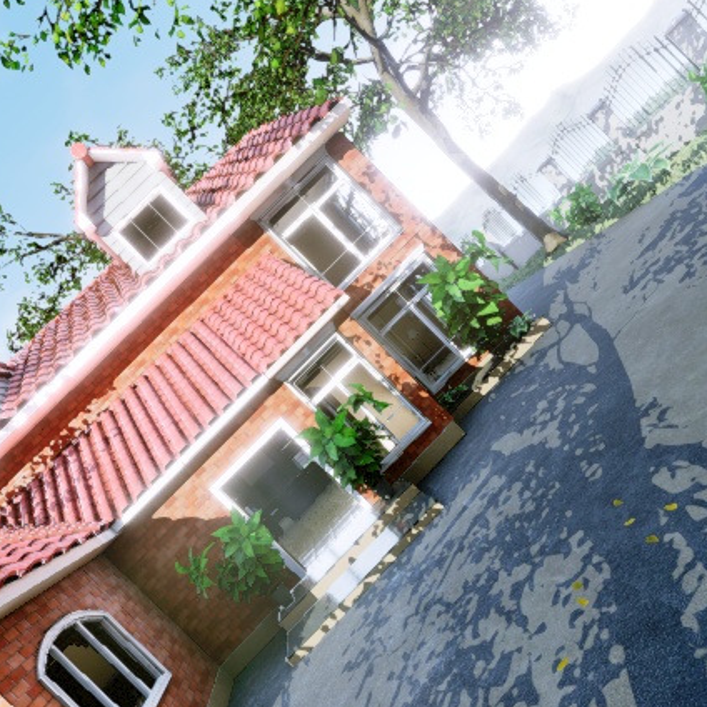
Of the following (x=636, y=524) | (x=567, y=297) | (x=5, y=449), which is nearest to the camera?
(x=636, y=524)

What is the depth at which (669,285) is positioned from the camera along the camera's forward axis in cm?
748

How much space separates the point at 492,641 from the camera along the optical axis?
402 centimetres

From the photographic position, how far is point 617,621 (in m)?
3.23

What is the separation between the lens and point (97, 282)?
14.7 metres

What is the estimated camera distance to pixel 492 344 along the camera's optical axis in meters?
12.0

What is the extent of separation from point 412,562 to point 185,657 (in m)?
4.23

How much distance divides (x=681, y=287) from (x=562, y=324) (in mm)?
3380

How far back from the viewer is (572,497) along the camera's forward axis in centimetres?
487

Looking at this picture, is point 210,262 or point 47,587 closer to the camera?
point 47,587

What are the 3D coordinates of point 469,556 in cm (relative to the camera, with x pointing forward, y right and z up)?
(553, 122, -216)

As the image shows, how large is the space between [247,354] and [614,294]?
6.38 m

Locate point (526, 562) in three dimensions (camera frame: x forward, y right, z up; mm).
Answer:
(4573, 1504, -1841)

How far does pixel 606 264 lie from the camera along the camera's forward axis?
11.7m

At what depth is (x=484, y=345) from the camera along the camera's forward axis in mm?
10961

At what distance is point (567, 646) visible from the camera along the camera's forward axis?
133 inches

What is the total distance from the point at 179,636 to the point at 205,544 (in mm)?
1513

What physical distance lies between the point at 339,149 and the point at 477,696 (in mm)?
11067

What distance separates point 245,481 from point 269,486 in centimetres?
101

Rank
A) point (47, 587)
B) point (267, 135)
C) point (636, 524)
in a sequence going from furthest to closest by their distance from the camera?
point (267, 135) > point (47, 587) > point (636, 524)

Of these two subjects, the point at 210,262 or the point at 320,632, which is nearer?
the point at 320,632

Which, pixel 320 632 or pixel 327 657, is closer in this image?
pixel 327 657

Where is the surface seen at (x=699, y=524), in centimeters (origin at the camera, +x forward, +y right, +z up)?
(339, 220, -110)
